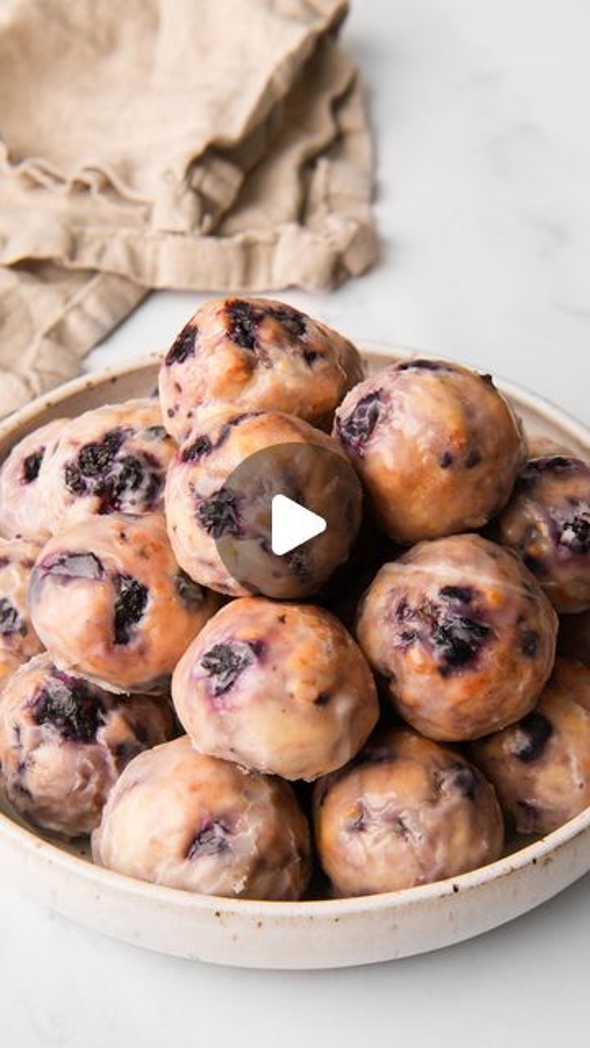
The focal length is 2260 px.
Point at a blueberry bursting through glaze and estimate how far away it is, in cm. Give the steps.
Location: (112, 474)
Edge pixels: (64, 469), (163, 478)
Size in pixels = sqrt((163 - 64)^2 + (478 - 469)^2) = 99 px
Physical size: about 2.0 cm
Distance = focal length * physical size / size in pixels = 2260 * 2.0 / 99 = 45.7 cm
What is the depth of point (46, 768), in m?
0.438
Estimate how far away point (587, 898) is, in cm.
46.6
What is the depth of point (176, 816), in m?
0.417
